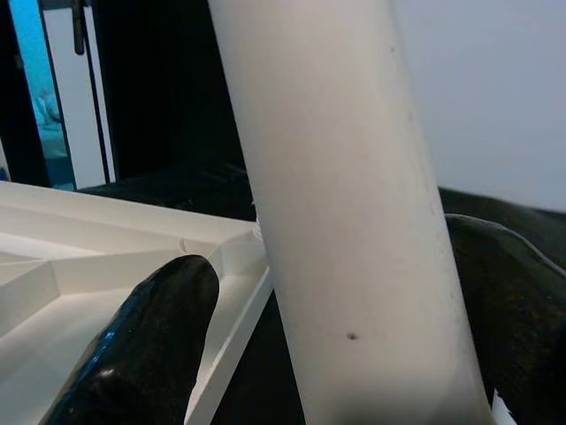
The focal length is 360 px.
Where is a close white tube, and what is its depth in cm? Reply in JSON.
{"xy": [368, 291], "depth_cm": 6.5}
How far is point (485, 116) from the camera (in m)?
0.421
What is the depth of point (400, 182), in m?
0.067
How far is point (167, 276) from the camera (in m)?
0.080
